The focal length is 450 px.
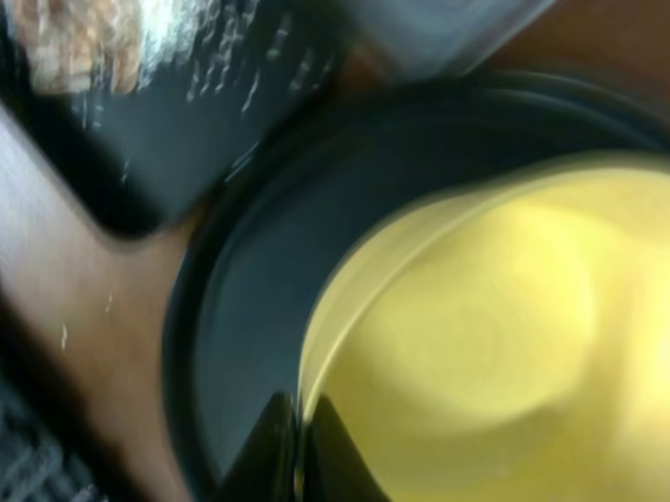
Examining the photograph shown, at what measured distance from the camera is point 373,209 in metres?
0.28

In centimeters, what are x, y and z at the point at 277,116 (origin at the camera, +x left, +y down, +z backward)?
(3.7, -8.5, -28.3)

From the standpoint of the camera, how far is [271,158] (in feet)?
0.92

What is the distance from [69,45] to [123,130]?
0.222 ft

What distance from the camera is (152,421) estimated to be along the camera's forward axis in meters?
0.29

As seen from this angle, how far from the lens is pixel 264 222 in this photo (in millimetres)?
286

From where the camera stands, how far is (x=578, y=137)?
10.83 inches

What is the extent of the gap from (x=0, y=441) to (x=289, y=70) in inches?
11.92

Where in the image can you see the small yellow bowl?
(526,321)

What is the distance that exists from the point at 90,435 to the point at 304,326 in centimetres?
16.8

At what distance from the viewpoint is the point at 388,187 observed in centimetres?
28.3

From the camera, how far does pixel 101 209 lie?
288 millimetres

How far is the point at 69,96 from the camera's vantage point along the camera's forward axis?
0.947 feet

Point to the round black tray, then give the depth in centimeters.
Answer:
(233, 279), 28.8 centimeters

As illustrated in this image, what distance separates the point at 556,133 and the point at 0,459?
1.318ft

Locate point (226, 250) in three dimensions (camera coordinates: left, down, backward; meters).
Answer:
(0.070, 0.000, -0.286)
